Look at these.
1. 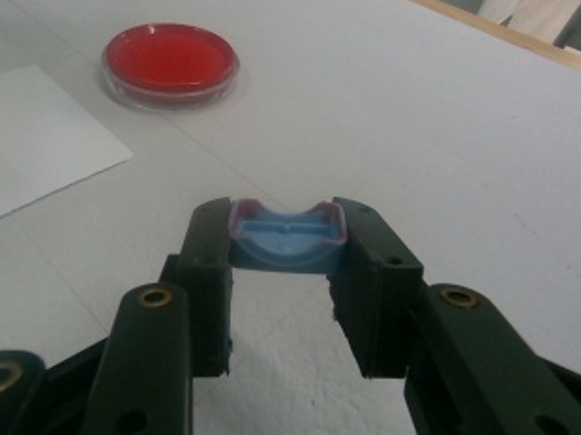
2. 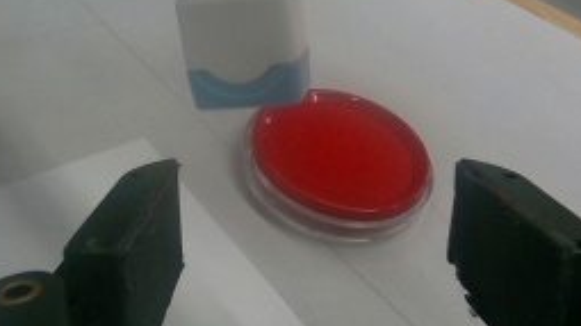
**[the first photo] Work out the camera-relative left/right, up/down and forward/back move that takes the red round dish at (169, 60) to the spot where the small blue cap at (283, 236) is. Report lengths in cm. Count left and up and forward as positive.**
[-5.1, -9.2, -15.7]

